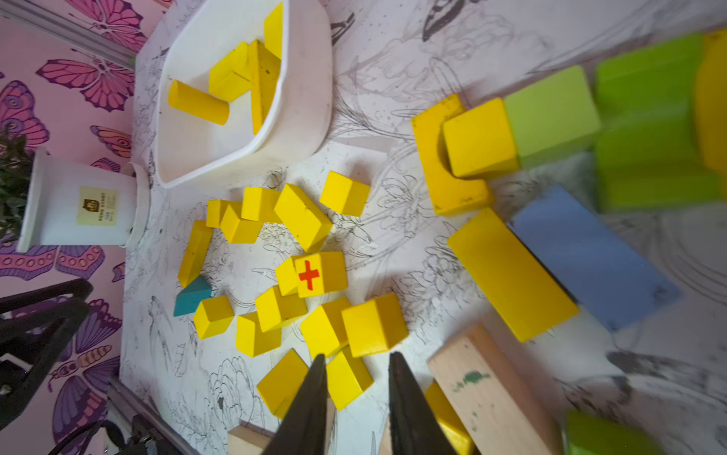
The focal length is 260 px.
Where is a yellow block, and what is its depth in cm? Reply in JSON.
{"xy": [526, 296], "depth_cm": 12.8}
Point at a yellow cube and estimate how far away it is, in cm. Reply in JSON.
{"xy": [375, 323], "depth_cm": 16.1}
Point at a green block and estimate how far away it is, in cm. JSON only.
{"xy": [551, 109], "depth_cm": 11.5}
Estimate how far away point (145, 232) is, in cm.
50.9
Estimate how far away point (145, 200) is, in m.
0.499
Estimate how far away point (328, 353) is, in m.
0.181
